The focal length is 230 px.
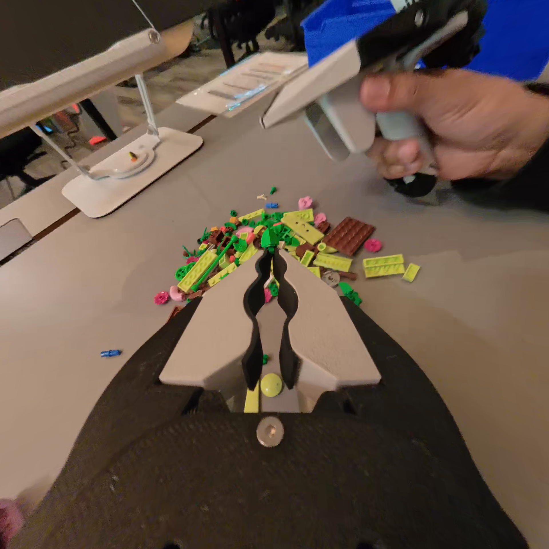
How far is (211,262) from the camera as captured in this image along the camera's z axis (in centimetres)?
23.5

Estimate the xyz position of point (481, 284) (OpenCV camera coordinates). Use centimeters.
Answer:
(16.6, 0.8, 18.4)

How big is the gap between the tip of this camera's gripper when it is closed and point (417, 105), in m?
0.140

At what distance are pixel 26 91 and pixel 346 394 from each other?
1.233 feet

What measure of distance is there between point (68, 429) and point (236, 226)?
0.233 meters

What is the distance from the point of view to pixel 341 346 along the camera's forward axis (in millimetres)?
74

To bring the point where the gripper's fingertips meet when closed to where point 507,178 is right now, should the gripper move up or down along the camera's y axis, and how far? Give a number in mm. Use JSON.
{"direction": "up", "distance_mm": 63}

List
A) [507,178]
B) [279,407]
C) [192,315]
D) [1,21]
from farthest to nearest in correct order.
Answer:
1. [1,21]
2. [507,178]
3. [279,407]
4. [192,315]

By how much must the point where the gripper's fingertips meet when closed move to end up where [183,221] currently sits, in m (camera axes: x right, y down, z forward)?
(-0.118, -0.054, 0.145)

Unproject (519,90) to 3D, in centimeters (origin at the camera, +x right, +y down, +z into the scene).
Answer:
(16.5, -12.4, 15.5)

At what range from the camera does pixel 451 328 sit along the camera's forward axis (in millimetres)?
171

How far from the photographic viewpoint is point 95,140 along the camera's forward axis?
92.84 inches

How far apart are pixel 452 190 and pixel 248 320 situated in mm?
273

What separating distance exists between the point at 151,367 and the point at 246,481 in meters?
0.041

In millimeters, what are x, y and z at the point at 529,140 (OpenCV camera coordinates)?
(186, -98, 168)

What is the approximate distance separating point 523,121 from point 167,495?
269mm

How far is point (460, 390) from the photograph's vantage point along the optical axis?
0.150m

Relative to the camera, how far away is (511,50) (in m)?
0.261

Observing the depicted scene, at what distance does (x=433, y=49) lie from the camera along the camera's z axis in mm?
179

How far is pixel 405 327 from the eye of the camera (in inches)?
6.97

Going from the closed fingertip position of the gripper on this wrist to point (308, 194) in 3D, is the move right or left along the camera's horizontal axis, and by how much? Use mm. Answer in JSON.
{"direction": "right", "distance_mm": 42}

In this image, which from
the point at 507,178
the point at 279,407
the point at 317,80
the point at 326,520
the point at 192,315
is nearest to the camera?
the point at 326,520

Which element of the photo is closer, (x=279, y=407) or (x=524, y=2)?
(x=279, y=407)

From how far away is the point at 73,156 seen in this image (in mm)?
2361

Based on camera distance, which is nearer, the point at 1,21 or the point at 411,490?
the point at 411,490

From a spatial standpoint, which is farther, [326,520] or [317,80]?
[317,80]

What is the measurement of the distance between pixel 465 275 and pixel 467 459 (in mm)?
187
